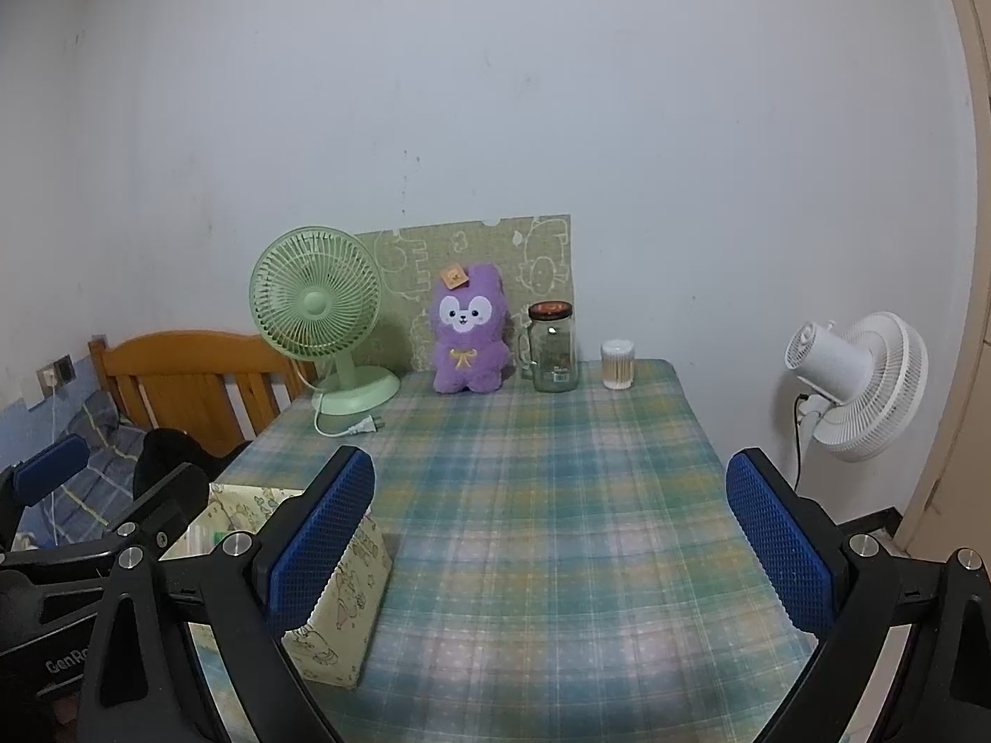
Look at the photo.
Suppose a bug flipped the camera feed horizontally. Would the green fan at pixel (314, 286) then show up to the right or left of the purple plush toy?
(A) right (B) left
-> (A) right
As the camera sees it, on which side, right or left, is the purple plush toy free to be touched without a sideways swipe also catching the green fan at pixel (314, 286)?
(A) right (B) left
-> (A) right
